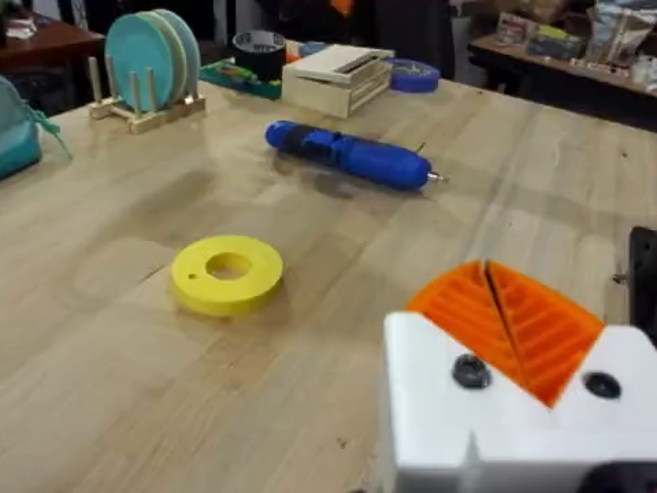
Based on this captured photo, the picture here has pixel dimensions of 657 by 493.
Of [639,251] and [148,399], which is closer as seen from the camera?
[148,399]

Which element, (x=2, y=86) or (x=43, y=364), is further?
(x=2, y=86)

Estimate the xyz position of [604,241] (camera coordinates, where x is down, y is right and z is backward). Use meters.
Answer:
(-0.005, 0.301, -0.525)

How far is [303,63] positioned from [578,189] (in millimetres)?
442

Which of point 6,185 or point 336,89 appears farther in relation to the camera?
point 336,89

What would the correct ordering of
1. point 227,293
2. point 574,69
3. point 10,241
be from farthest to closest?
point 574,69 → point 10,241 → point 227,293

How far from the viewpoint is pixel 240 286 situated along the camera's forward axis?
400mm

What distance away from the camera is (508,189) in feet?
1.982

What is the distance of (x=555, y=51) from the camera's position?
1.605 metres

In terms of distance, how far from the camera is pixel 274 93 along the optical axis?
31.28 inches

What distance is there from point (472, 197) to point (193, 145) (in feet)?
1.141

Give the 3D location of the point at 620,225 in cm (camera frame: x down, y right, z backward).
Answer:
(-2.5, 33.8, -55.5)

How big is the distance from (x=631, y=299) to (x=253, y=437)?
0.352 metres

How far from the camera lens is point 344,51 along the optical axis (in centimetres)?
83.5

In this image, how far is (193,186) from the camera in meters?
0.551

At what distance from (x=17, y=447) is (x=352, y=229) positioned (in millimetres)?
320

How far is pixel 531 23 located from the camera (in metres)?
1.633

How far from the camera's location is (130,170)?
568 mm

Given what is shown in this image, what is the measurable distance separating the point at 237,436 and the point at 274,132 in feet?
1.327

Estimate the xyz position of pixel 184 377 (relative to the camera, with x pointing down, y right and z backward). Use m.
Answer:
(0.088, -0.097, -0.344)

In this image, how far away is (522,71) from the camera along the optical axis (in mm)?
1658

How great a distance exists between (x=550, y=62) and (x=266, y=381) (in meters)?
1.631

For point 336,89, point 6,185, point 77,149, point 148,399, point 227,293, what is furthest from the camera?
point 336,89
